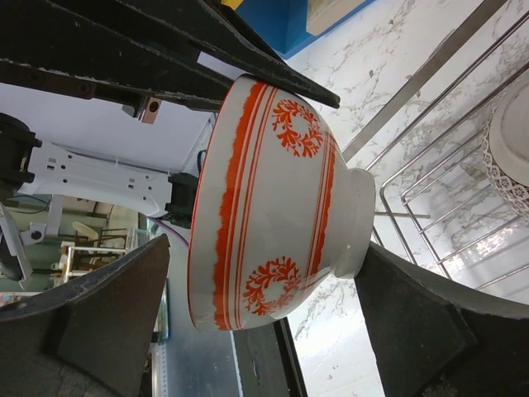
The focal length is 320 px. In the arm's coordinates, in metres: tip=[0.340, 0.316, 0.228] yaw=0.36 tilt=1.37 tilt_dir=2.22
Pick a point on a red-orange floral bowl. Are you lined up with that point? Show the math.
Red-orange floral bowl: pixel (283, 215)
Spot straight below the gripper: (469, 274)
Offset right in the image ≈ 0.046 m, after correcting for the viewing angle (in raw pixels, the point is left of the landing spot)
Offset up in the image ≈ -0.002 m
Image right, in the arm's axes = (cos(yaw), sin(yaw)) = (cos(0.36), sin(0.36)) = (0.936, 0.352)
Image up, in the arm's axes = (-sin(yaw), cos(yaw)) = (-0.352, 0.936)
Move = offset right × image right + offset up × image up = 0.046 × (0.936, 0.352) + (-0.002) × (-0.352, 0.936) = (0.044, 0.014) m
Goal = tip + move = (0.340, 0.316) + (0.044, 0.014) = (0.384, 0.330) m
Distance to move = √(0.044² + 0.014²) = 0.046 m
Lined up (within 0.02 m)? 0.046 ≥ 0.02, so no
